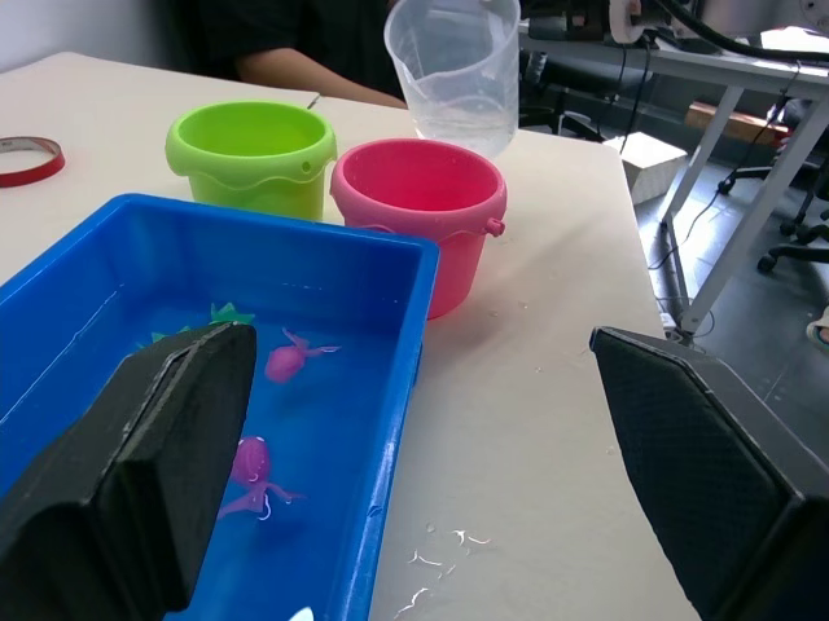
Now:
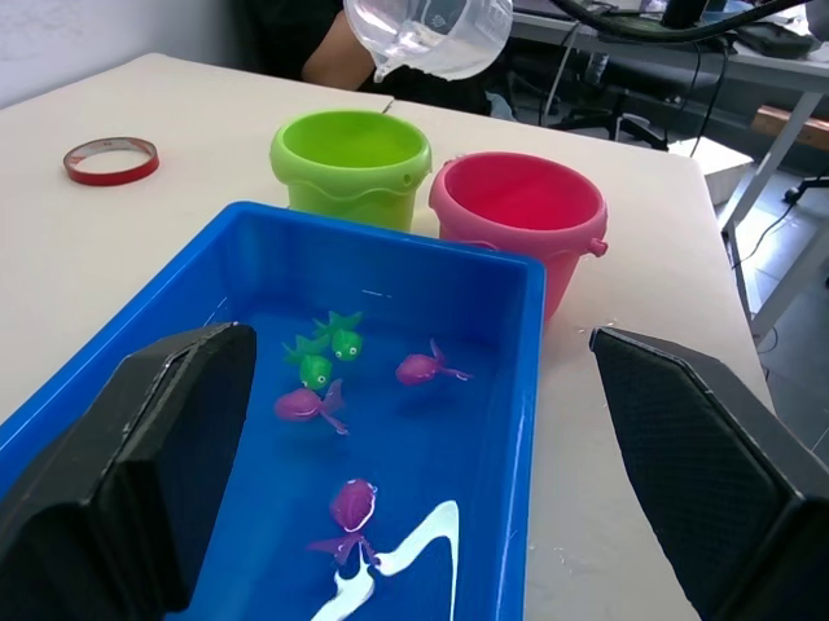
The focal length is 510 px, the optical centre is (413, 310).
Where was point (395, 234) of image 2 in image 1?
[290, 221]
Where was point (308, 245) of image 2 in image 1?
[201, 236]
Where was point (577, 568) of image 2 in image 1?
[470, 547]
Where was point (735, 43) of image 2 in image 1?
[656, 39]
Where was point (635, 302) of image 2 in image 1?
[548, 284]
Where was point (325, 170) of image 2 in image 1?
[219, 159]
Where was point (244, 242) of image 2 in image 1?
[131, 235]
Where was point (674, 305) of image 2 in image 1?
[586, 286]
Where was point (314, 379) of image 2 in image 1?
hidden
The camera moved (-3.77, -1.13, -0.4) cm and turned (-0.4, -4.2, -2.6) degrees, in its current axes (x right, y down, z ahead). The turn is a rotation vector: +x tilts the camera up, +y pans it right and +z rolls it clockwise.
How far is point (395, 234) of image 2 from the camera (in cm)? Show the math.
In image 1: (290, 221)
Lens distortion: small
Corrected for the turn = (290, 221) rotated by (0.4, 4.2, 2.6) degrees = (333, 214)
Disparity in x = 333 - 395 = -62 px
Pixels from centre = 333 - 413 = -80 px
Depth = (focal length * move right - pixels from centre * move ahead) / disparity = (510 * (-3.77) - (-80) * (-0.4)) / (-62) = (-1922.7 - 32) / (-62) = -1954.7 / (-62) = 31.5 cm
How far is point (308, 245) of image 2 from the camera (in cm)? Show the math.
In image 1: (201, 236)
Lens distortion: small
Corrected for the turn = (201, 236) rotated by (0.4, 4.2, 2.6) degrees = (247, 226)
Disparity in x = 247 - 308 = -61 px
Pixels from centre = 247 - 413 = -166 px
Depth = (focal length * move right - pixels from centre * move ahead) / disparity = (510 * (-3.77) - (-166) * (-0.4)) / (-61) = (-1922.7 - 66.4) / (-61) = -1989.1 / (-61) = 32.6 cm
